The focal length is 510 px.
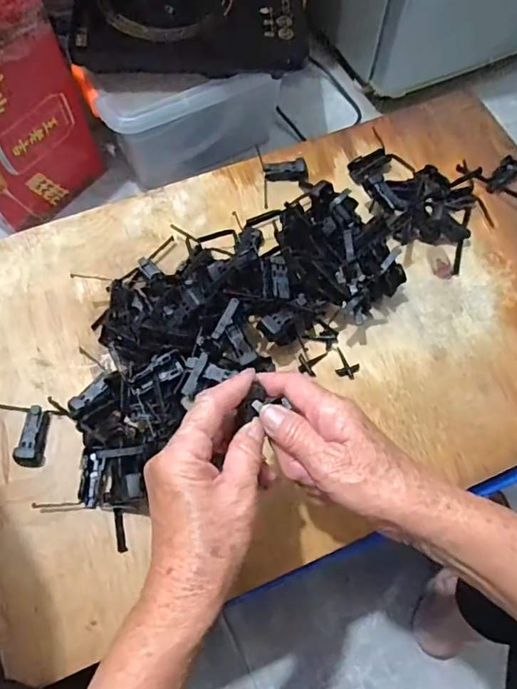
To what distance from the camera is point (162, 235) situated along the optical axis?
1.738 ft

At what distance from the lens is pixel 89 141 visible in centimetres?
86.2

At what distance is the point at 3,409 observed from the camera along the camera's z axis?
1.496ft

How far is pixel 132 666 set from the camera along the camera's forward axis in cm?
25.2

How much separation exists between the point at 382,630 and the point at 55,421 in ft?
1.677

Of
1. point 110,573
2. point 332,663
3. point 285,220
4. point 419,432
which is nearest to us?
point 110,573

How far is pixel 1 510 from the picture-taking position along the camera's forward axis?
0.425 m

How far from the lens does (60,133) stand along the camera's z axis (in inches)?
31.52

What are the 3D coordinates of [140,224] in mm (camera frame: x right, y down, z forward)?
(-123, -125, 533)

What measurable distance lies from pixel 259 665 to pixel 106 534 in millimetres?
371

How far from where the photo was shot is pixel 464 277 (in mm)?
515

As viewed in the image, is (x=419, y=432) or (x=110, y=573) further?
(x=419, y=432)

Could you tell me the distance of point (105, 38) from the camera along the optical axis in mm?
753

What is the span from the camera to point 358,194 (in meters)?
0.541

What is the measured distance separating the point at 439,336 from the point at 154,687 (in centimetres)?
37.4

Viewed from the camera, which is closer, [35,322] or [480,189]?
[35,322]

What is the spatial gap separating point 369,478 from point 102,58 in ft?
2.464

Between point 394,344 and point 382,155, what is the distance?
211mm

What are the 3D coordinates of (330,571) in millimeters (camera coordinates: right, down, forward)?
(97, 306, 692)

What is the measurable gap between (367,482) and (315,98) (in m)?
0.928

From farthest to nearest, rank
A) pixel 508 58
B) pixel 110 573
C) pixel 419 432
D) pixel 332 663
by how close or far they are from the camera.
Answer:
pixel 508 58
pixel 332 663
pixel 419 432
pixel 110 573

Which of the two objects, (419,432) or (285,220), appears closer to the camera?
(419,432)

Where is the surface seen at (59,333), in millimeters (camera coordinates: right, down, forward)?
(-188, -10, 485)
